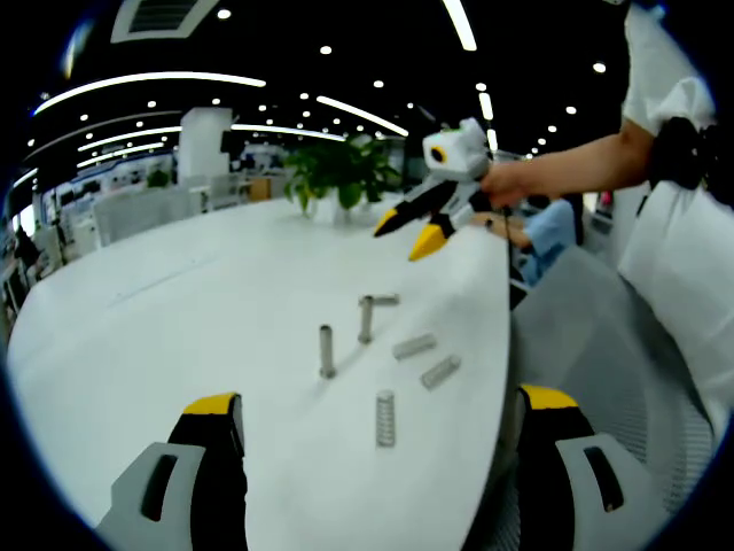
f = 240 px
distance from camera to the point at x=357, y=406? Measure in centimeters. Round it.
Estimated at 20 cm.
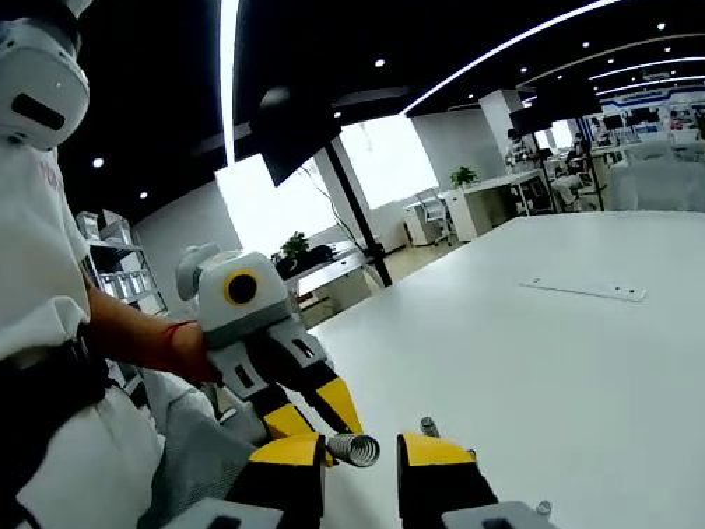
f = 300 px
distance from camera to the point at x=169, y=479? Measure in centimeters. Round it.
Estimated at 20 cm.
